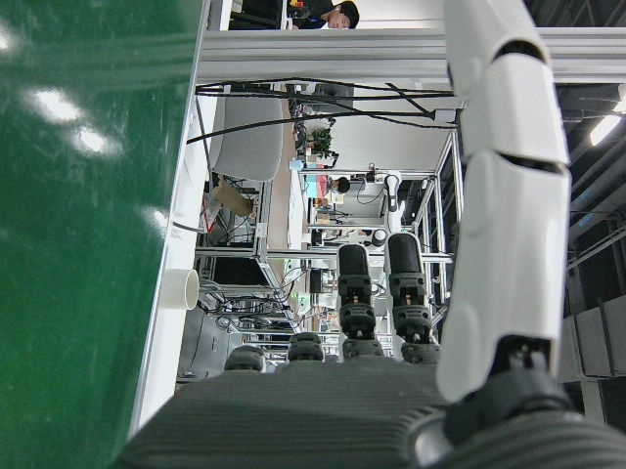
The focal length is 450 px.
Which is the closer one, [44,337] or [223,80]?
[44,337]

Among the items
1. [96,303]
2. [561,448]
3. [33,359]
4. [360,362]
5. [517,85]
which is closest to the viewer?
[561,448]

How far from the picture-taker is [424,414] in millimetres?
82

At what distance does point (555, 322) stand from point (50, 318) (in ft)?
0.609

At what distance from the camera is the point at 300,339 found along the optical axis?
0.688ft

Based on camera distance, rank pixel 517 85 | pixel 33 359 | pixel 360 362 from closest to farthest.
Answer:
1. pixel 517 85
2. pixel 360 362
3. pixel 33 359

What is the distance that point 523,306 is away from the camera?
0.219 feet

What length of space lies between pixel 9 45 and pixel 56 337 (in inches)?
4.48

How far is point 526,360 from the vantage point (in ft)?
0.226

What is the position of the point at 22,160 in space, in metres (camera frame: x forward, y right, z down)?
(0.161, -0.104, -0.027)

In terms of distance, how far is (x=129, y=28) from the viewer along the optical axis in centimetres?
24.6

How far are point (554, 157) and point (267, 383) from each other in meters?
0.068

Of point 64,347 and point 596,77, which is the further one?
point 596,77

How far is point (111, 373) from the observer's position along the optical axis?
0.805 feet

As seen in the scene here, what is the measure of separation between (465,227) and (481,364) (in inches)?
0.88

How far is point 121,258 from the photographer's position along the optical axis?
0.826 ft

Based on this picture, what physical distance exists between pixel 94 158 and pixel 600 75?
22.05 inches

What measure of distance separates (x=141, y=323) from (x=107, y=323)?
0.049 meters

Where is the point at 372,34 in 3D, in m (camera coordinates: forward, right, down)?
(0.546, 0.070, -0.245)

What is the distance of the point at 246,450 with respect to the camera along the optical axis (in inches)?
2.89

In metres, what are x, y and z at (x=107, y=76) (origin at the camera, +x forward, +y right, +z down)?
(0.223, -0.102, -0.079)

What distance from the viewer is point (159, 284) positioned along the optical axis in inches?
12.40
